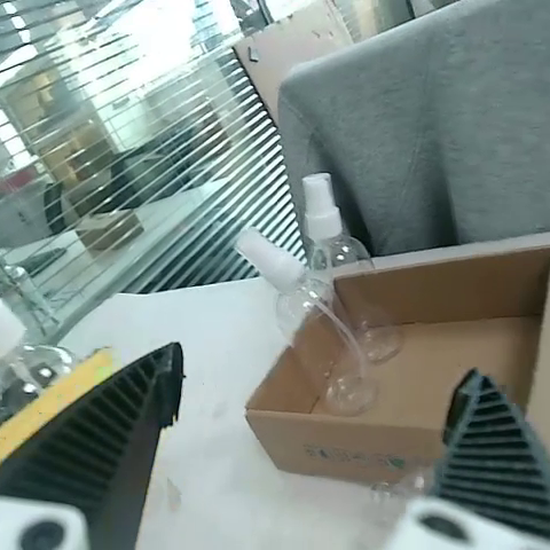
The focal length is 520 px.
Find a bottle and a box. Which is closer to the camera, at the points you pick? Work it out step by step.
Bottle: at (304, 303), depth ≈ 31.9 cm
Box: at (490, 314), depth ≈ 35.3 cm
Compare the depths: 31.9 < 35.3
Answer: bottle
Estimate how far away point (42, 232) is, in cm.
82.9
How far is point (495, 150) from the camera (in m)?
0.398
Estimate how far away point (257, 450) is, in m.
0.362
